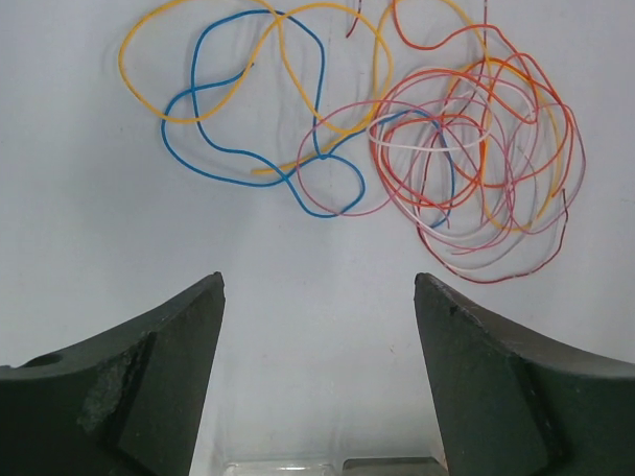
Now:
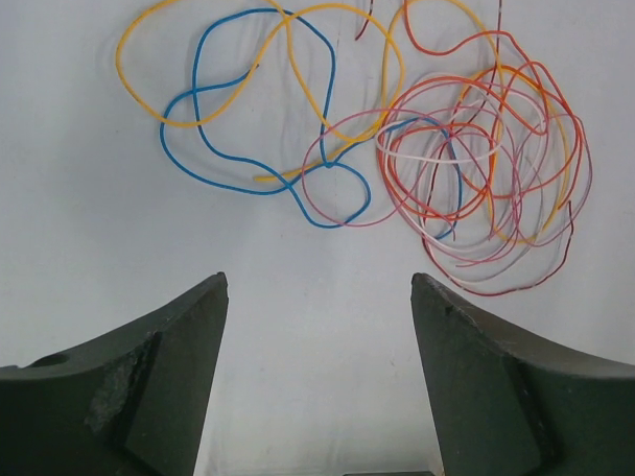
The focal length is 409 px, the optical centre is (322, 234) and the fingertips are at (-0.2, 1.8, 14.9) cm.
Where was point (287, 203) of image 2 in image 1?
[284, 194]
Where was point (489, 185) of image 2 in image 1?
[481, 174]
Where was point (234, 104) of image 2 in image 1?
[231, 101]
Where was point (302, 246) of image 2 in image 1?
[300, 236]
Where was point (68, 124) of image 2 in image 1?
[74, 124]
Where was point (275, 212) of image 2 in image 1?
[273, 204]
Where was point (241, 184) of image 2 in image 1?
[240, 177]
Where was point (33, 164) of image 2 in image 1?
[40, 164]
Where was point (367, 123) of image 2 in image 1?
[359, 116]
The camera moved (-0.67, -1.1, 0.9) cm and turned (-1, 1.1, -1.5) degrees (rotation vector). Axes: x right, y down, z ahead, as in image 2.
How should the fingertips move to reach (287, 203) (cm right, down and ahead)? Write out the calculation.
In image 1: (284, 194)
Lens distortion: small
With the camera's turn undone = (284, 194) rotated by (1, -1.1, 1.5) degrees = (277, 186)
Disparity in y = 186 - 203 = -17 px
Pixels from centre = 186 - 234 = -48 px
Depth = (focal length * move down - pixels from centre * move ahead) / disparity = (409 * (-1.1) - (-48) * 0.9) / (-17) = (-449.9 - (-43.2)) / (-17) = -406.7 / (-17) = 23.9 cm
Right of the camera = (x - centre x) * depth / focal length = (287 - 322) * 23.9 / 409 = -2.0 cm
Down from the camera = (y - centre y) * depth / focal length = (203 - 234) * 23.9 / 409 = -1.8 cm
Offset = (right, down, depth) - fingertips = (-2.0, -1.8, 23.9) - (-0.2, 1.8, 14.9) = (-1.8, -3.6, 9.0) cm
Would closing now pinch that exact spot? no
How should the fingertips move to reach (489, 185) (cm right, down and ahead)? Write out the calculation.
In image 1: (481, 174)
Lens distortion: small
With the camera's turn undone = (481, 174) rotated by (1, -1.1, 1.5) degrees = (474, 171)
Disparity in x = 474 - 489 = -15 px
Pixels from centre = 474 - 322 = 152 px
Depth = (focal length * move right - pixels from centre * move ahead) / disparity = (409 * (-0.67) - 152 * 0.9) / (-15) = (-274.03 - 136.8) / (-15) = -410.83 / (-15) = 27.4 cm
Right of the camera = (x - centre x) * depth / focal length = (489 - 322) * 27.4 / 409 = 11.2 cm
Down from the camera = (y - centre y) * depth / focal length = (185 - 234) * 27.4 / 409 = -3.3 cm
Offset = (right, down, depth) - fingertips = (11.2, -3.3, 27.4) - (-0.2, 1.8, 14.9) = (11.4, -5.1, 12.5) cm
Would closing now pinch that exact spot? no
